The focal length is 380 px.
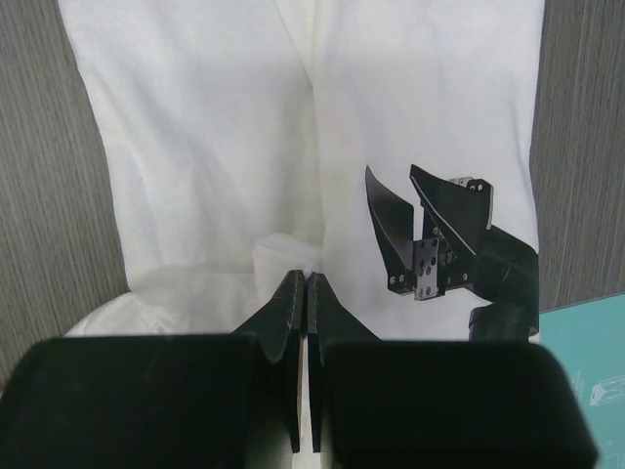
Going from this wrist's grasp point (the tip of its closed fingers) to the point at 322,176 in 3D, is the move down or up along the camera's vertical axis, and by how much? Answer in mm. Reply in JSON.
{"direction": "up", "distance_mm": 45}

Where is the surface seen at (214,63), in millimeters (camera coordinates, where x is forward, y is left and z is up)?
(164, 43, 74)

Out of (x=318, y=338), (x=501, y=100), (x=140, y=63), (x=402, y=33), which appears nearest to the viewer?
(x=318, y=338)

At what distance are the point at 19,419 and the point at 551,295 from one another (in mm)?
294

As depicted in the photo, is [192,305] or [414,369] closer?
[414,369]

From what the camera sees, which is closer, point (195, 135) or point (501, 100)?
point (195, 135)

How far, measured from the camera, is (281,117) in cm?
17.7

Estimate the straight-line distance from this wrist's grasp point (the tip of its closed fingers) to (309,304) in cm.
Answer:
4.1

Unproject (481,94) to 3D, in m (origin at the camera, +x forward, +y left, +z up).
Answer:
(0.195, -0.086, 0.072)

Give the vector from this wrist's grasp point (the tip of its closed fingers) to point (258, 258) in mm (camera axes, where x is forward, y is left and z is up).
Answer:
(31, 23, 7)

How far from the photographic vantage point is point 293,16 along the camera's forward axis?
167mm

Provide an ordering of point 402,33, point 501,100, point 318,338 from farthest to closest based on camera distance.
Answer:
point 501,100 > point 402,33 > point 318,338

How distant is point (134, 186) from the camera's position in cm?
16.3

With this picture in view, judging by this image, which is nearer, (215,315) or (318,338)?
(318,338)

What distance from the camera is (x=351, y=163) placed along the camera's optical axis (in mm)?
178

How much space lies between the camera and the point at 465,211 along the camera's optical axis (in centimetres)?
19.4

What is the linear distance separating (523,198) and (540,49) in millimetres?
83

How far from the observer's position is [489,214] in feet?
0.65

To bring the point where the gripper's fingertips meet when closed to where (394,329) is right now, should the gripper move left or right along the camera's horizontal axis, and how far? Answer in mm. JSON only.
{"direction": "right", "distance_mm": 42}

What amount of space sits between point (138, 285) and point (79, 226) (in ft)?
0.13

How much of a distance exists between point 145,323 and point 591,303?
0.952ft

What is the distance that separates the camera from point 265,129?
17.6 cm

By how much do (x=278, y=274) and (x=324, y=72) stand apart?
0.09 m

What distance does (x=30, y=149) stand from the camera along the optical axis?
0.16m

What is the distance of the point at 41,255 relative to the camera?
0.17 meters

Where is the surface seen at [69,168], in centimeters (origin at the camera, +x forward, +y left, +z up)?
(16.2, 10.4, 2.8)

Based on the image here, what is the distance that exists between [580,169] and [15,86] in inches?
11.73
